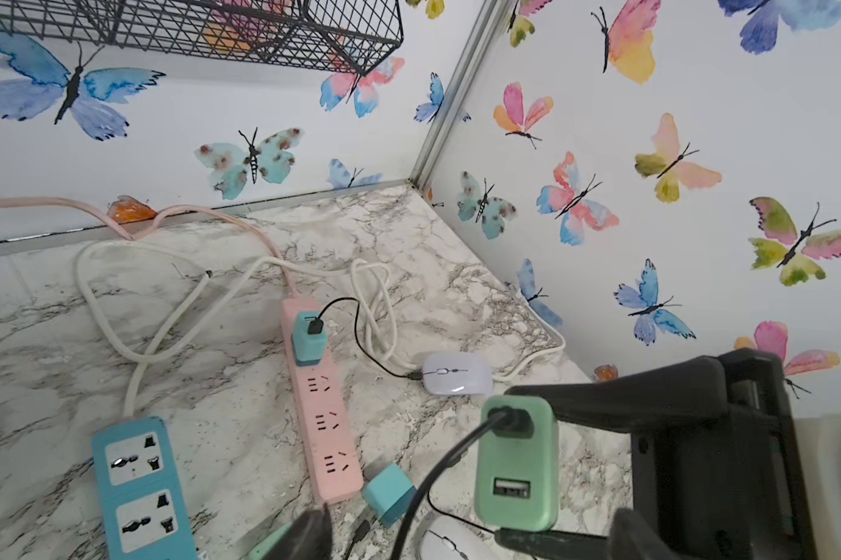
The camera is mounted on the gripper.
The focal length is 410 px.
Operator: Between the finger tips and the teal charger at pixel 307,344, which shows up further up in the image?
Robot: the teal charger at pixel 307,344
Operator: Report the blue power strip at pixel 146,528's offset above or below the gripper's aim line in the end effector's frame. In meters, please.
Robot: down by 0.203 m
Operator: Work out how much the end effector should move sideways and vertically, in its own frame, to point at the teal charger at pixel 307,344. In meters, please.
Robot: left by 0.164 m; down by 0.154 m
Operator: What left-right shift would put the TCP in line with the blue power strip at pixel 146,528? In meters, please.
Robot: left by 0.241 m
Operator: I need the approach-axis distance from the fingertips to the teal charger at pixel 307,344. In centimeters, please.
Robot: about 30.2 cm
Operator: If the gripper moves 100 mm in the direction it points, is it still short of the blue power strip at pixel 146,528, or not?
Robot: yes
